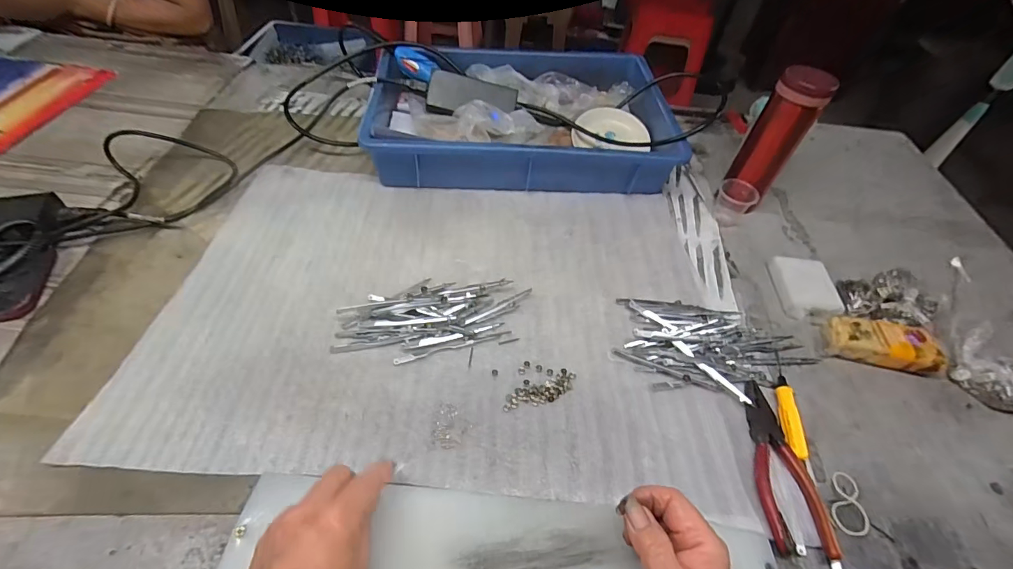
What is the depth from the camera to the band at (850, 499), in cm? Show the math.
Edge pixels: (835, 471), (858, 537)
Actual size across the view ≈ 6.0 cm
Size in the image = sqrt((858 - 835)^2 + (537 - 471)^2) = 70 px
Focal length ≈ 440 px
Distance = focal length * actual size / size in the image = 440 * 6.0 / 70 = 37.7 cm
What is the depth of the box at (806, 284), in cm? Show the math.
Edge pixels: (768, 260), (843, 311)
Actual size across the view ≈ 11.2 cm
Size in the image = sqrt((843 - 768)^2 + (311 - 260)^2) = 91 px
Distance = focal length * actual size / size in the image = 440 * 11.2 / 91 = 54.2 cm
